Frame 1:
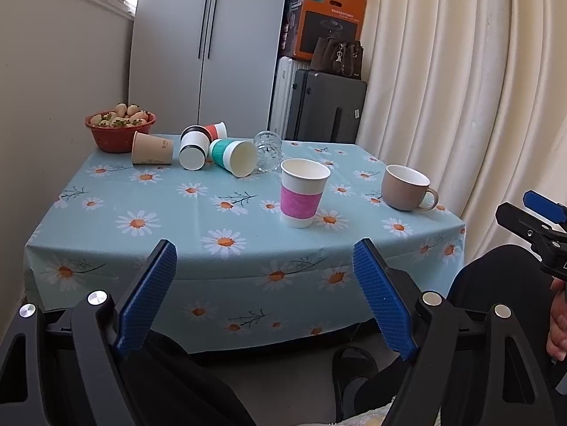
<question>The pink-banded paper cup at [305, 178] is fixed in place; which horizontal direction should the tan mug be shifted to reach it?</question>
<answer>left</answer>
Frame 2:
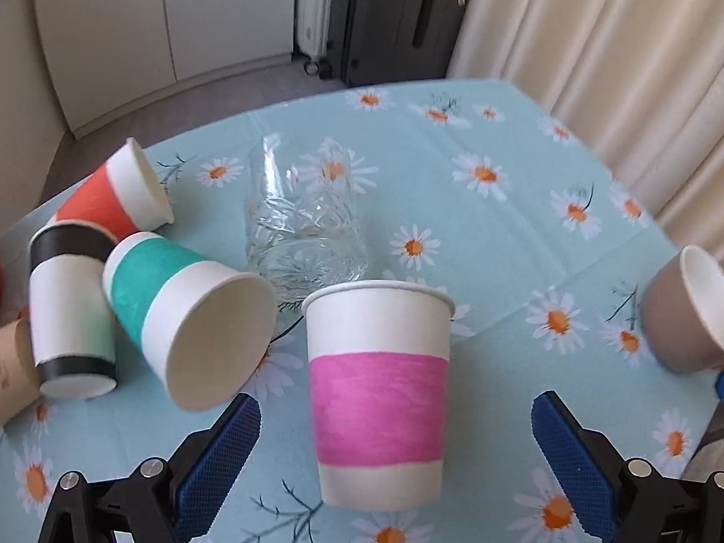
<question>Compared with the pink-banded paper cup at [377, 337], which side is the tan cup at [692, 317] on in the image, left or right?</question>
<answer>right</answer>
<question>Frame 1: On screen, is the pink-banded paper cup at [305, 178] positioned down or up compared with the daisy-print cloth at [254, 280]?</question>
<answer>up</answer>
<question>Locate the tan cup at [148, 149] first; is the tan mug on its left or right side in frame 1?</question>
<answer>right</answer>
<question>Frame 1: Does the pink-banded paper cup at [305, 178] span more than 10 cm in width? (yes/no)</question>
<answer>no</answer>
